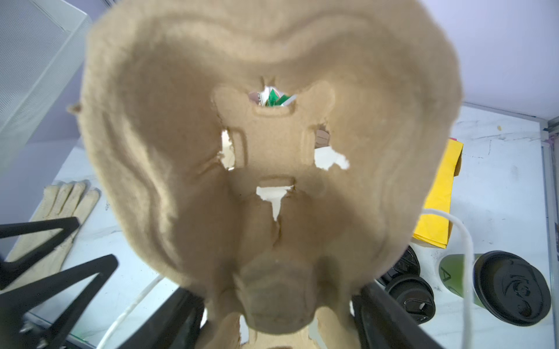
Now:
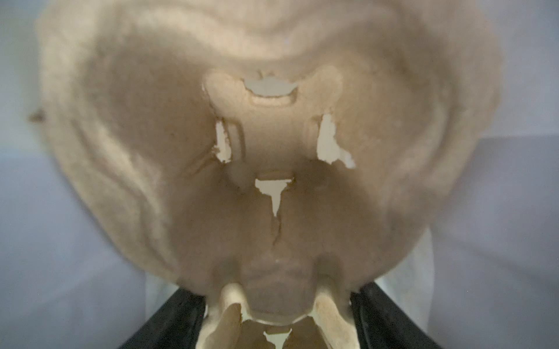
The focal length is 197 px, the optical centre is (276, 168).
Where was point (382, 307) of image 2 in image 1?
on the gripper
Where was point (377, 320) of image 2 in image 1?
on the gripper
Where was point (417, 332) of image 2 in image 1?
on the gripper
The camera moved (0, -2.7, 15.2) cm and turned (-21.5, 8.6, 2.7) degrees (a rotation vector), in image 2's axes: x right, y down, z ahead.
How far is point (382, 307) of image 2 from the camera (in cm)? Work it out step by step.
Same point in image 1: it moves with the camera, so can't triangulate
Depth ≈ 6.8 cm
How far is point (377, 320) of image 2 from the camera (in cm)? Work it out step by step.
Same point in image 1: it moves with the camera, so can't triangulate
Depth ≈ 6.9 cm
